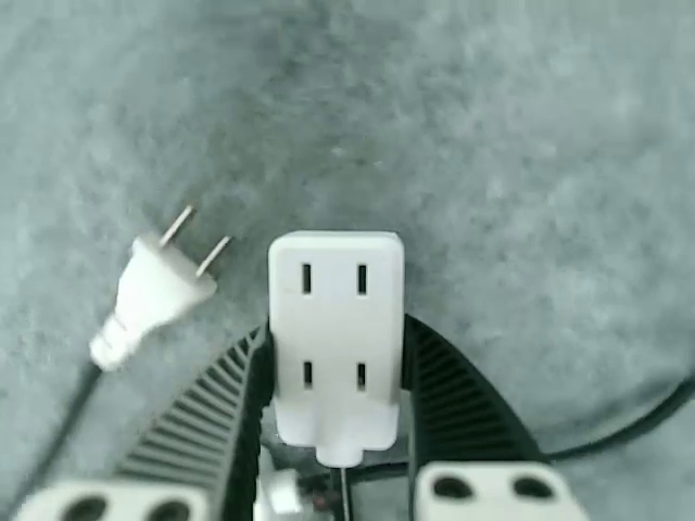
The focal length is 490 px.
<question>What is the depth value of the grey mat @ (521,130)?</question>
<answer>About 4.9 in</answer>
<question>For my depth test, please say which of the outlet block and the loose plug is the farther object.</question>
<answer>The loose plug</answer>
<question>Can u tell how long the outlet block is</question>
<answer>About 2.3 in</answer>
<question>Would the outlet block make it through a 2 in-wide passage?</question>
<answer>Yep</answer>
